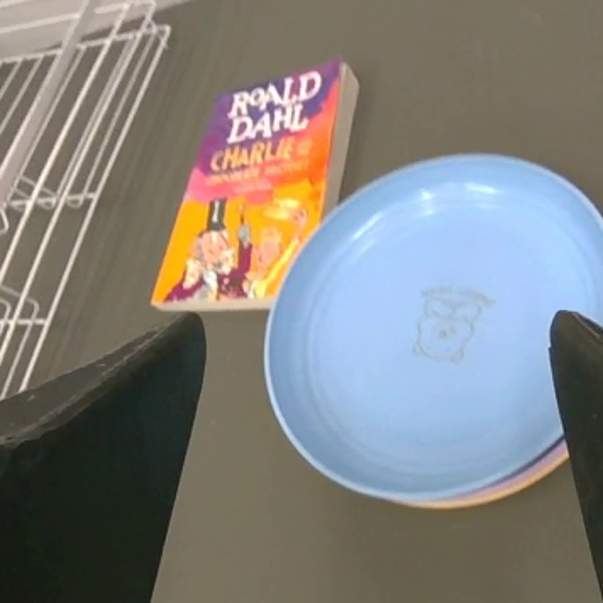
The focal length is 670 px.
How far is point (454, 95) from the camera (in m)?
0.492
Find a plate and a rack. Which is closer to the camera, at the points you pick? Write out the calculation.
Plate: at (417, 305), depth ~ 39.3 cm
Rack: at (7, 68), depth ~ 72.8 cm
Comparison: 39.3 < 72.8
Answer: plate
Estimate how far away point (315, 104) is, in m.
0.507
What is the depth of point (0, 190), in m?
0.451
